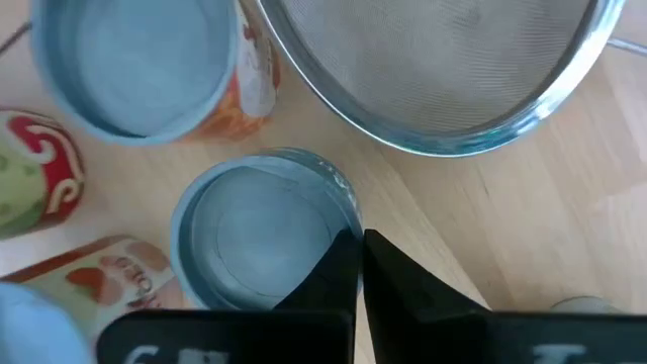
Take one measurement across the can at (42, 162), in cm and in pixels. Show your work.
Physical size ≈ 5.4 cm
Endpoints: (42, 116), (42, 228)
Size in pixels = 228 - 116 = 112 px
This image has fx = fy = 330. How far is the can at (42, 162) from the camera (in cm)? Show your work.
Distance = focal length * physical size / size in pixels = 330 * 5.4 / 112 = 15.9 cm
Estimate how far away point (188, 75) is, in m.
0.109
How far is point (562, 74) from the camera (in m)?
0.152
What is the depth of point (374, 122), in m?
0.150
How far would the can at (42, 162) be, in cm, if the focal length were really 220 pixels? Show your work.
Distance = focal length * physical size / size in pixels = 220 * 5.4 / 112 = 10.6 cm
